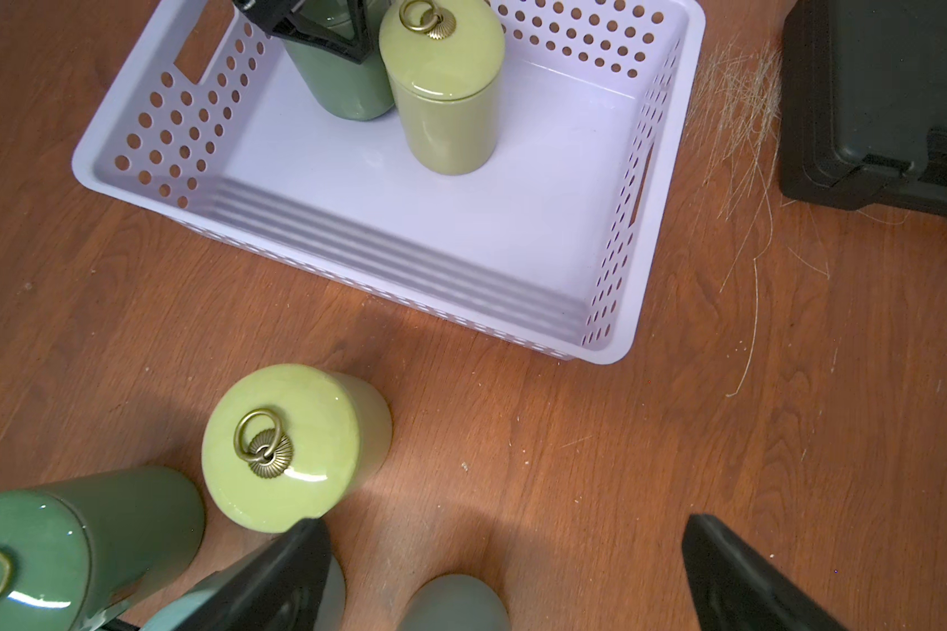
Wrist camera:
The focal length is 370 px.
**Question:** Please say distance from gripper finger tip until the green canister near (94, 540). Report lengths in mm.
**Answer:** Approx. 226mm

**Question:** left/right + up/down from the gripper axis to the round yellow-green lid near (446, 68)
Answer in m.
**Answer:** Left by 0.041m, up by 0.119m

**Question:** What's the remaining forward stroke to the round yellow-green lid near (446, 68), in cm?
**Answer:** Approx. 21.0cm

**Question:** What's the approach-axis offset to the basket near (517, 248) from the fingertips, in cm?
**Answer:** Approx. 23.7cm

